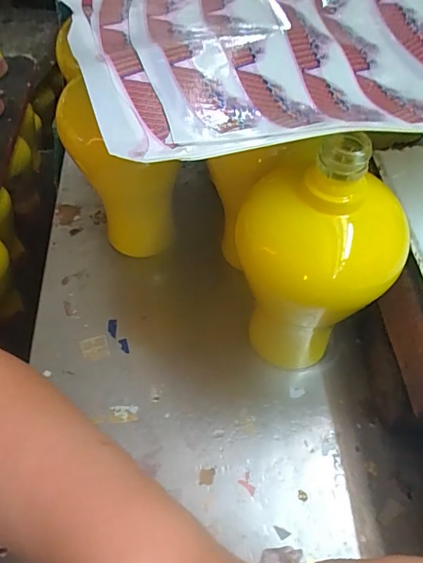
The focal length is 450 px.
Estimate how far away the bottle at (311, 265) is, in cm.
32.1
